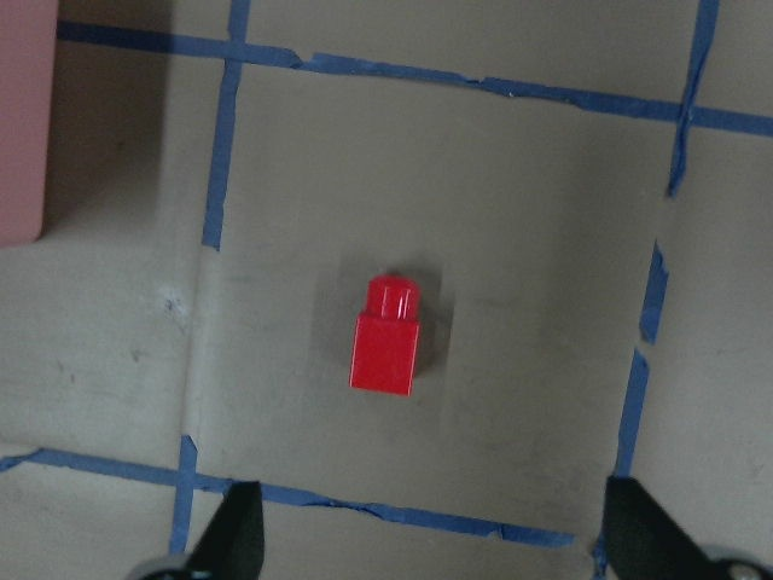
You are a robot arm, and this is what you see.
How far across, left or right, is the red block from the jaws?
For the red block: 1.3cm left.
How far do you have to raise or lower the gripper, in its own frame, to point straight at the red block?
3.1cm up relative to the gripper axis.
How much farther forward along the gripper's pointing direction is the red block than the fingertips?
Approx. 11.5cm.
